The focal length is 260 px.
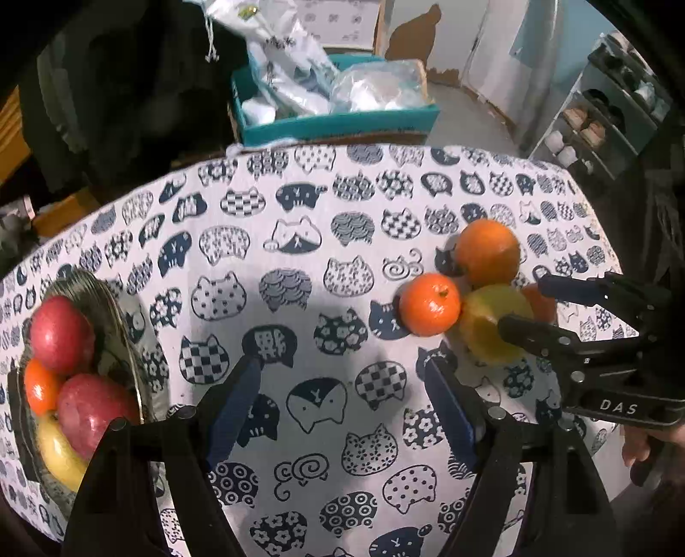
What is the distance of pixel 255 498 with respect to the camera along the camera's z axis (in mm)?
123

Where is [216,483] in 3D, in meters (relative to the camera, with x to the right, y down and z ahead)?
(-0.079, 0.124, 0.120)

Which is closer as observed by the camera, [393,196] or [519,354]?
[519,354]

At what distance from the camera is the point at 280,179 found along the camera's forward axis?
236 millimetres

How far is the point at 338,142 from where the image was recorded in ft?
1.242

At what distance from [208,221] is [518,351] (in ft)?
0.898

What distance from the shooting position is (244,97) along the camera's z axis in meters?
0.391

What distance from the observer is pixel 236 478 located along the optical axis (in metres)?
0.126

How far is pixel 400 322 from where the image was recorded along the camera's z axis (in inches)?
8.22

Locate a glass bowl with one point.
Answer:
(107,330)

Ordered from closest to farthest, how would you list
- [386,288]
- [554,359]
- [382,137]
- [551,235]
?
[554,359] → [386,288] → [551,235] → [382,137]

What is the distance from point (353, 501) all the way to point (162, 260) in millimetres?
241

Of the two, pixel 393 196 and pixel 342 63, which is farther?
pixel 342 63

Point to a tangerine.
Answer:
(41, 386)

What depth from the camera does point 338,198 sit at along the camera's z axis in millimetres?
242

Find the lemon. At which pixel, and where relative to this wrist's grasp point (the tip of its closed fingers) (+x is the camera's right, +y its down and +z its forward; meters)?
(488, 321), offset (0.105, -0.011, 0.034)

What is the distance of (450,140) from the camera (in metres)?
0.945

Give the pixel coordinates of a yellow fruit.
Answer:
(60,454)

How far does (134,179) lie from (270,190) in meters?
0.604

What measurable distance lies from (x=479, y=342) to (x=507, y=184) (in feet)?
0.797

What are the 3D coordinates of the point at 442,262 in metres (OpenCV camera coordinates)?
(0.097, -0.026, 0.239)
